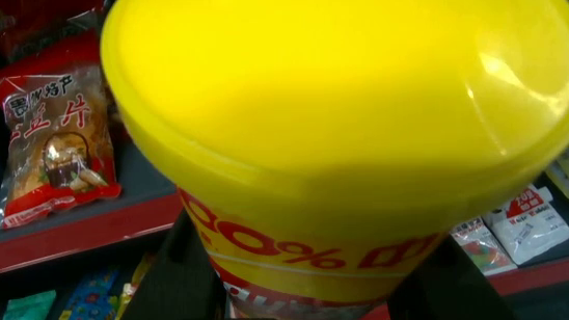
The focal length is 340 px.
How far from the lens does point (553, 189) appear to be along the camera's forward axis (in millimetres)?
739

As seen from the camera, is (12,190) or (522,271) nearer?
(12,190)

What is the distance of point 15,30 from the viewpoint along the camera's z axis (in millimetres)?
536

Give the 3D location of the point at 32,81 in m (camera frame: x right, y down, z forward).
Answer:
(-0.367, -0.114, 0.485)

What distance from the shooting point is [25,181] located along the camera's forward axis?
0.437m

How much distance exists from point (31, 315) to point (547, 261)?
1.169 m

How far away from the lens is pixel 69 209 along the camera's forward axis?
429 millimetres

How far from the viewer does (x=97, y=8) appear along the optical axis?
533 mm

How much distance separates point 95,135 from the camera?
454mm

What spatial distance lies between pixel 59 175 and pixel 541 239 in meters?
0.827

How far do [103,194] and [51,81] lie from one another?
0.198 m

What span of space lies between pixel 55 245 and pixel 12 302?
671 millimetres

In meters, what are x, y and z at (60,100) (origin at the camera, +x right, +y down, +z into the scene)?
(-0.315, -0.084, 0.468)

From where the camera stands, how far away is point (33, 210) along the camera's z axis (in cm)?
43.3

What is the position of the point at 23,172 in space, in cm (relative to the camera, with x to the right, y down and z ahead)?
(-35.0, 1.8, 43.9)

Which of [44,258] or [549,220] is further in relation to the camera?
[549,220]

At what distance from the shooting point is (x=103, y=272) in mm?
855

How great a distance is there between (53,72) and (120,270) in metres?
0.557

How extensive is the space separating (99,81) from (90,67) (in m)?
0.025

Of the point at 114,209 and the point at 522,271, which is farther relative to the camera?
the point at 522,271

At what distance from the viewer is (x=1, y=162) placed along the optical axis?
0.592 metres
